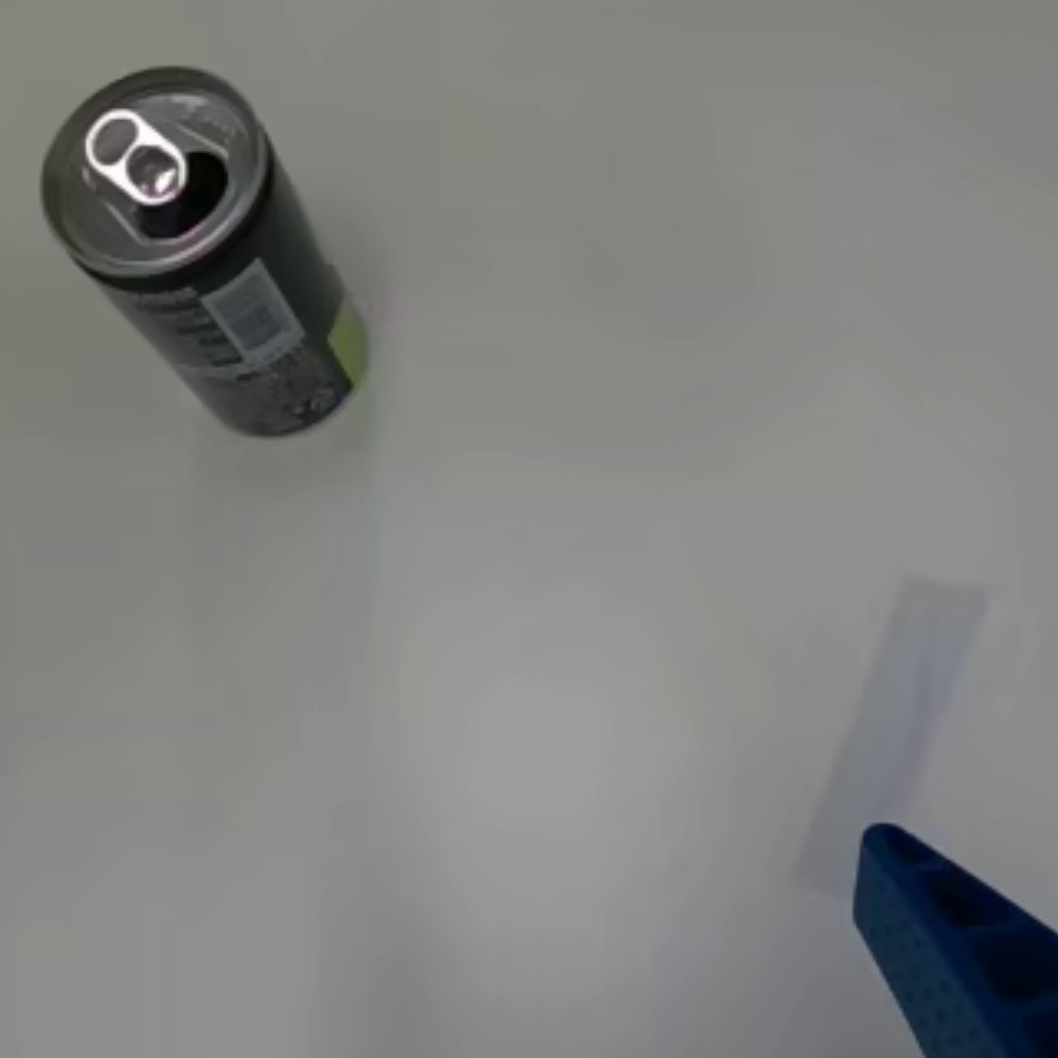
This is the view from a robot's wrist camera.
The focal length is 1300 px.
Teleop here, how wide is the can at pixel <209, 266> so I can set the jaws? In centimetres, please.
5
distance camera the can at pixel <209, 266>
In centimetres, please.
29
